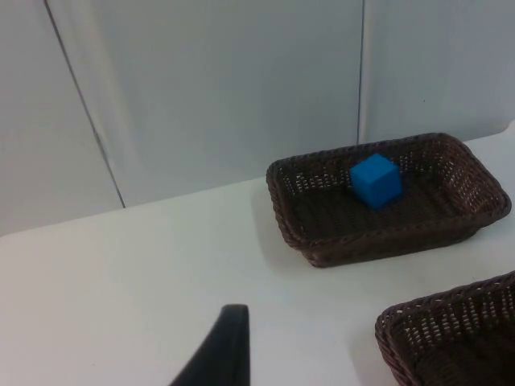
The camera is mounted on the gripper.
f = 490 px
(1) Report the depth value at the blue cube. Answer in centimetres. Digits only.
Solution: 68.1
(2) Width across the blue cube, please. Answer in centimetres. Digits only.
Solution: 7.1
